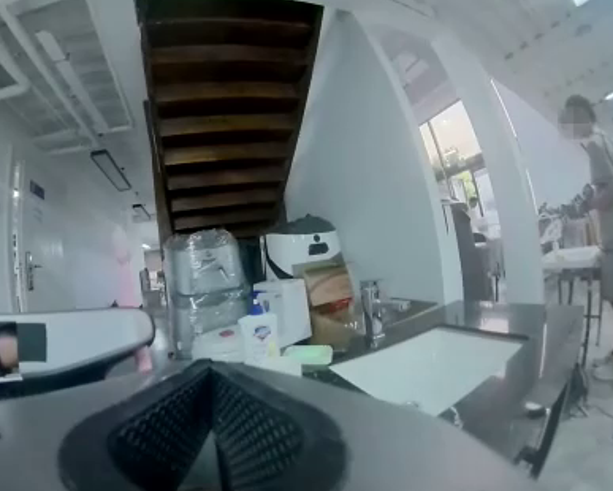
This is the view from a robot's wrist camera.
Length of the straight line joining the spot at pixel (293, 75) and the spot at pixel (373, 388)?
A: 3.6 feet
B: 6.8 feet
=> B
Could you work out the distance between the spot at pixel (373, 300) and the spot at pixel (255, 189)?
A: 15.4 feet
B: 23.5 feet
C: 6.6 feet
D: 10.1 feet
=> C
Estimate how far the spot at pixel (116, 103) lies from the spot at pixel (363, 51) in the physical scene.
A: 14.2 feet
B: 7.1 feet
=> B
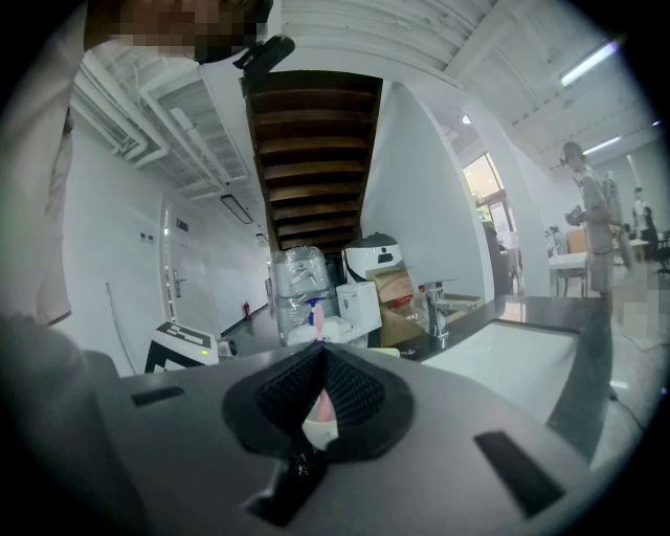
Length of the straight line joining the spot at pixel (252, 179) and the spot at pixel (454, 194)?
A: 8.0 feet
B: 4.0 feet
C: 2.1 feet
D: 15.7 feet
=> A
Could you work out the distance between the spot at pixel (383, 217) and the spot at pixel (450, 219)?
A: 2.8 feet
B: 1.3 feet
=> A
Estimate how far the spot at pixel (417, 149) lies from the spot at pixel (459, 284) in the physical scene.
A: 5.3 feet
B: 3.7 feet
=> B
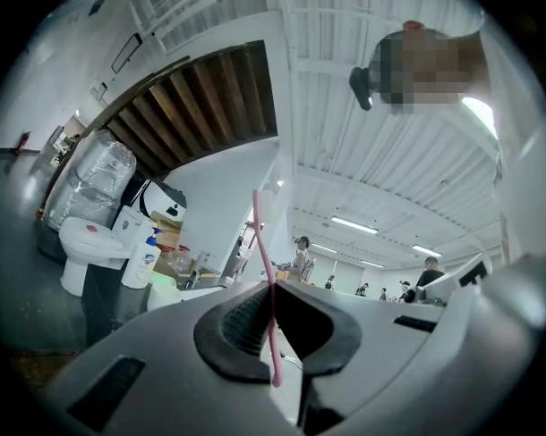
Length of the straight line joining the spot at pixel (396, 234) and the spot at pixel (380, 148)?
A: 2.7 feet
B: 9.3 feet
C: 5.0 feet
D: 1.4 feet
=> B
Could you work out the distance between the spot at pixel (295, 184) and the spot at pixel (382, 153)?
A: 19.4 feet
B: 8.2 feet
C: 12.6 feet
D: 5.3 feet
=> D
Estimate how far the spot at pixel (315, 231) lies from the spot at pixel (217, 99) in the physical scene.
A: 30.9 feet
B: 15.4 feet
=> B
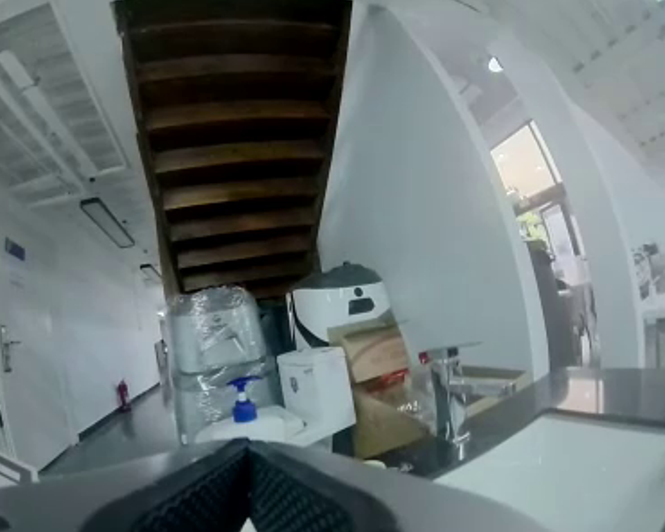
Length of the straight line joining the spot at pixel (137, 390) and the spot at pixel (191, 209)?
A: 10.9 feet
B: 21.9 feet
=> A
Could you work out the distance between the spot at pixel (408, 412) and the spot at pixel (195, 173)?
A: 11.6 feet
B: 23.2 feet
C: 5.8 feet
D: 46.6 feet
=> C
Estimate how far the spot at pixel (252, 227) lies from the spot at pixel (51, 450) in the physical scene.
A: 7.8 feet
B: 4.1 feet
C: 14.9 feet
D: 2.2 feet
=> A
